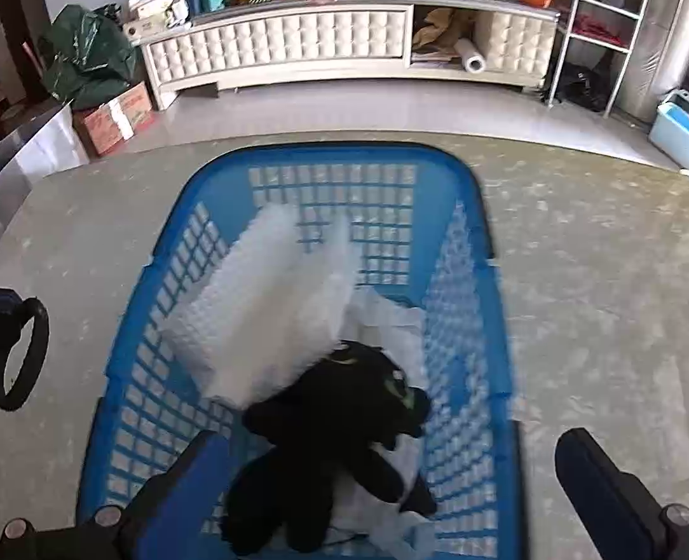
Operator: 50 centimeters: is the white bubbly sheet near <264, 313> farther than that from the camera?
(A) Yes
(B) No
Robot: B
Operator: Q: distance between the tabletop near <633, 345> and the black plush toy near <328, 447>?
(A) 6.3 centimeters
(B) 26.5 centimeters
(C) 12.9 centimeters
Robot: B
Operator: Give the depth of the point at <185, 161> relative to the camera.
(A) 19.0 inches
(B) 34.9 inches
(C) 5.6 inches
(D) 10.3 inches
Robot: A
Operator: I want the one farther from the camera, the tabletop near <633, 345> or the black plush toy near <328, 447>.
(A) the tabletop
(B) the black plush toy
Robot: A
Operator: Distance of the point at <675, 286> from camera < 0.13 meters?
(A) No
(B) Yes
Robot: A
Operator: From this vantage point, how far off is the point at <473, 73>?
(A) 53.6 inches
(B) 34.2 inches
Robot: A
